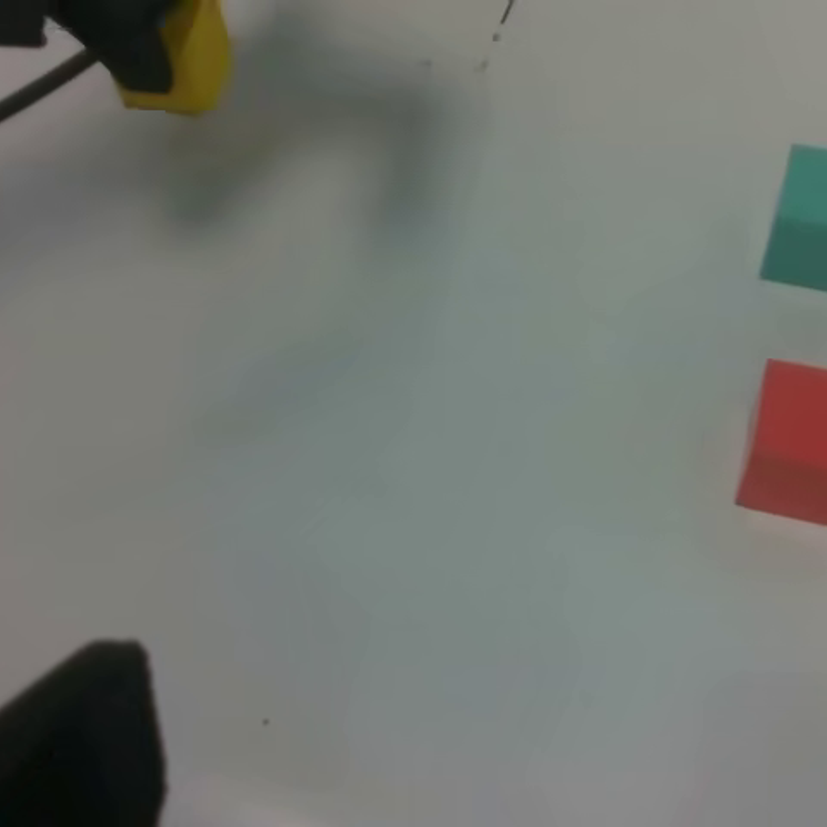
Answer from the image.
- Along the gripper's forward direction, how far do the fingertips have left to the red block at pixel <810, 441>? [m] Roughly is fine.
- 0.22 m
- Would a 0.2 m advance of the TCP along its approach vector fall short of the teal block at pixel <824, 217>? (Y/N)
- Y
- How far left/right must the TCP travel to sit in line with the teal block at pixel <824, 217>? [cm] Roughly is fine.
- 13 cm to the right
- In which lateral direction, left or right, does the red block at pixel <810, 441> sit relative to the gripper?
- Right
